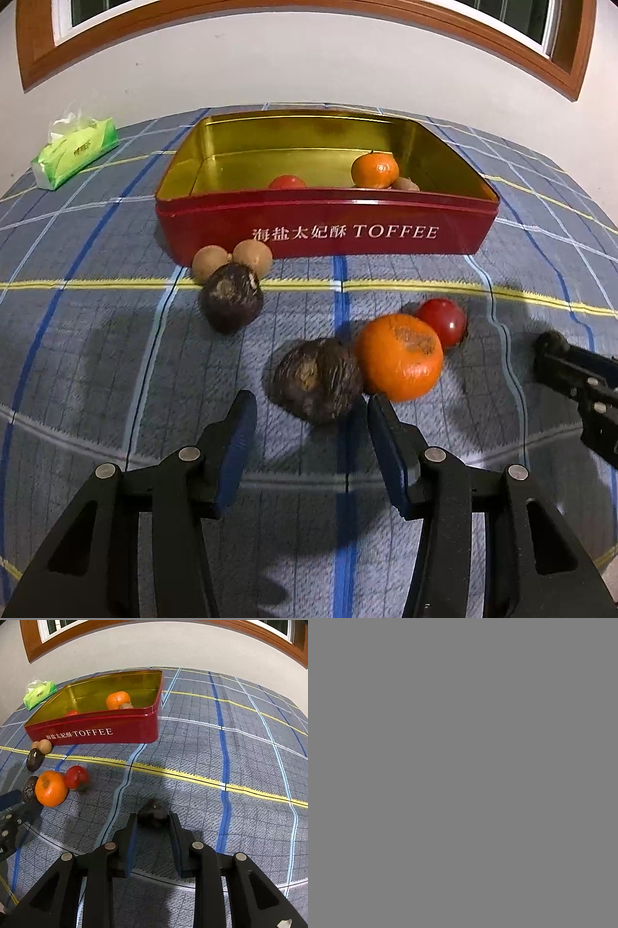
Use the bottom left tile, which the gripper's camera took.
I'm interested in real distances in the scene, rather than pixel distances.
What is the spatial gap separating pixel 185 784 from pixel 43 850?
173mm

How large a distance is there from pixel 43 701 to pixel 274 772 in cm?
67.4

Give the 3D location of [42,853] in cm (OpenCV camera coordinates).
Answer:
(-12.3, 8.5, 10.6)

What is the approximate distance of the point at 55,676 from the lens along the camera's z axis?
0.554 m

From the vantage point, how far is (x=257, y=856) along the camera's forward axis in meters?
0.098

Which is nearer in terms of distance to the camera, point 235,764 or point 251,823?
point 251,823

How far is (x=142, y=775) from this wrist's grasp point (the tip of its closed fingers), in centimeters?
5.2

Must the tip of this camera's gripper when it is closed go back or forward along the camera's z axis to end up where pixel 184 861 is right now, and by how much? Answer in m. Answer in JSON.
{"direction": "back", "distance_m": 0.060}

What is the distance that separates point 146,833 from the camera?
12.2 cm

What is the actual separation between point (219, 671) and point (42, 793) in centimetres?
62.6

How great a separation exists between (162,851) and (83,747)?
0.168 metres

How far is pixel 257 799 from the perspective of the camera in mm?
132

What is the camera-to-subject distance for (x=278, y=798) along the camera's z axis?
130 millimetres

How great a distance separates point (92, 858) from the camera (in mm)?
63

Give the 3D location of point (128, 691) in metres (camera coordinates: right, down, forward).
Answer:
(-0.057, -0.185, 0.287)

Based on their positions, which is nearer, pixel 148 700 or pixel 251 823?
pixel 251 823

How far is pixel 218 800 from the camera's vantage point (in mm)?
136

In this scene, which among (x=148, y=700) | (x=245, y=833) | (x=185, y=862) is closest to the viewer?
(x=185, y=862)

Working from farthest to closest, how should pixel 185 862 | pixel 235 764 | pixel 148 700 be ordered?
pixel 148 700 > pixel 235 764 > pixel 185 862

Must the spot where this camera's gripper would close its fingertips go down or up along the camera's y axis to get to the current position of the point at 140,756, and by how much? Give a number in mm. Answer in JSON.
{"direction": "up", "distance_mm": 63}

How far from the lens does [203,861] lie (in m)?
0.062

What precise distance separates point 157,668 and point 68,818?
20.16 inches

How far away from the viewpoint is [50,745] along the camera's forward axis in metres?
0.186

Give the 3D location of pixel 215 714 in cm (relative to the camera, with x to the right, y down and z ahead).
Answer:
(10.7, -10.4, 22.5)

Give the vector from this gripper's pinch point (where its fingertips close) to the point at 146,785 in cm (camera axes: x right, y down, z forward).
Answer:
(-0.9, -3.0, 2.2)

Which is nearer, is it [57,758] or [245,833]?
[245,833]
